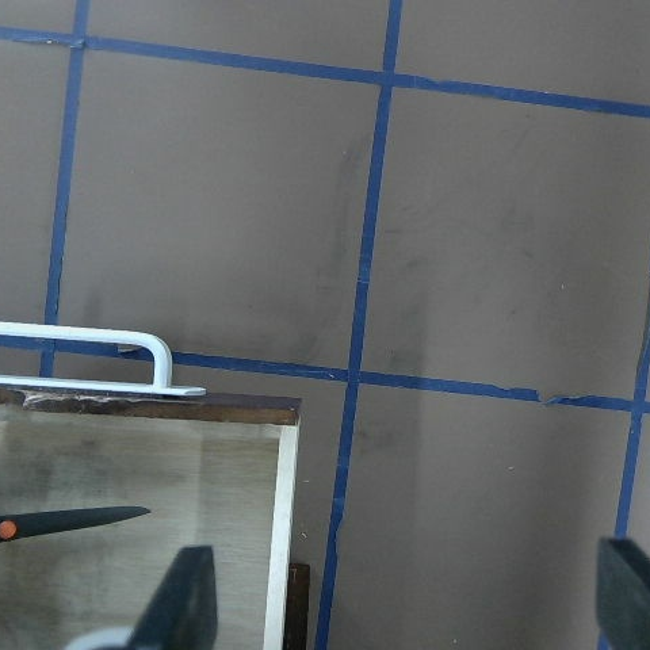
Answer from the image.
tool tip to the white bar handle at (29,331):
10.8 in
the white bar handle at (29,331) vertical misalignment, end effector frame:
up by 1.5 in
